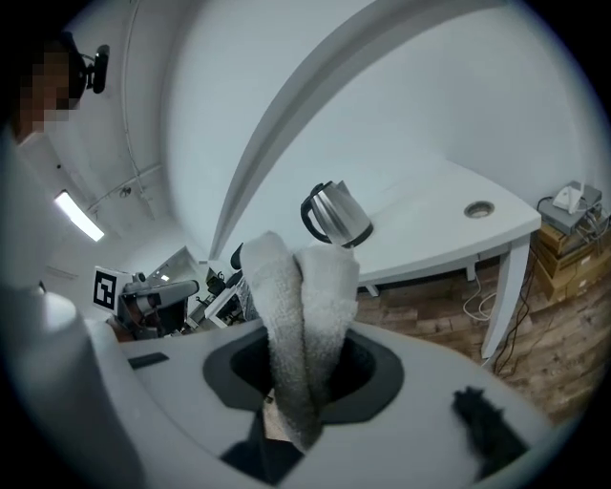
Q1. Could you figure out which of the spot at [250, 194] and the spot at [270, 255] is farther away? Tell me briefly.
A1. The spot at [250, 194], it's more distant.

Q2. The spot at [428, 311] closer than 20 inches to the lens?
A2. No

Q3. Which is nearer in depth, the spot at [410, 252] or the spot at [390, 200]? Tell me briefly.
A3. The spot at [410, 252] is nearer the lens.

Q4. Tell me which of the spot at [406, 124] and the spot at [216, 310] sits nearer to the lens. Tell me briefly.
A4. Looks like the spot at [406, 124].

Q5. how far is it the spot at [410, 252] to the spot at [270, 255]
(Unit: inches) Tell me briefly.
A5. About 11.8 inches apart.

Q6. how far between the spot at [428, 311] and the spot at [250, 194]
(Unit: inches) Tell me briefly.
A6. 63.5 inches or so.

